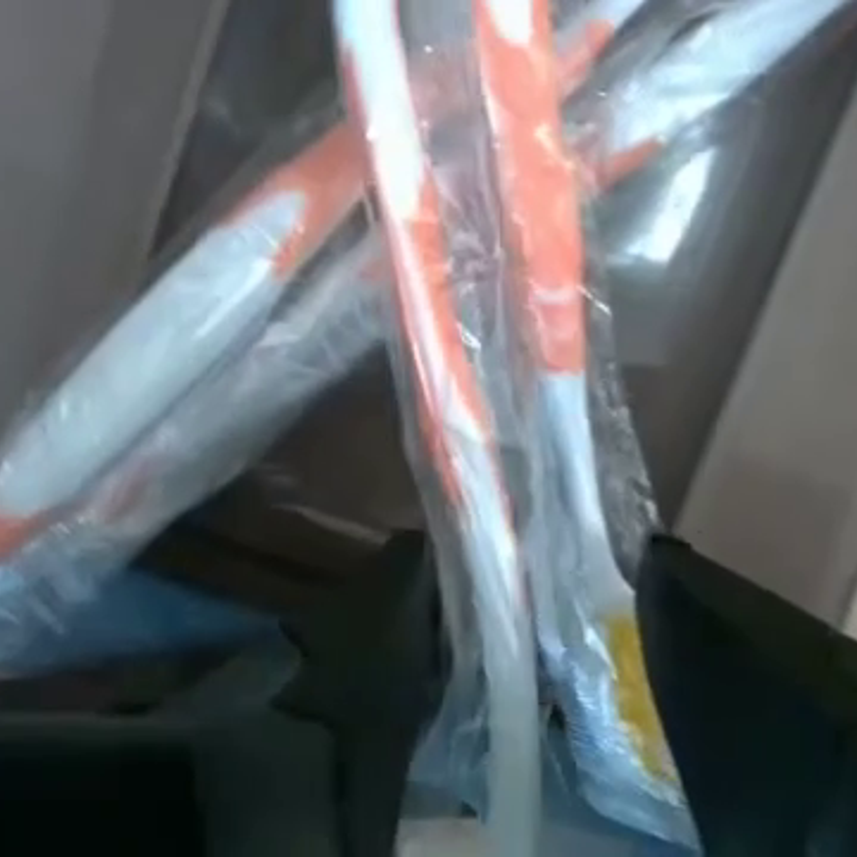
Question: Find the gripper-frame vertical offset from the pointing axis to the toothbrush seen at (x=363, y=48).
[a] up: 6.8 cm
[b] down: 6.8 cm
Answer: a

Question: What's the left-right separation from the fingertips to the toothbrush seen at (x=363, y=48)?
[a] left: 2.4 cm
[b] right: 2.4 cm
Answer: a

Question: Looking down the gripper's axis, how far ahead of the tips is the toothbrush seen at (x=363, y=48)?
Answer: 2.1 cm

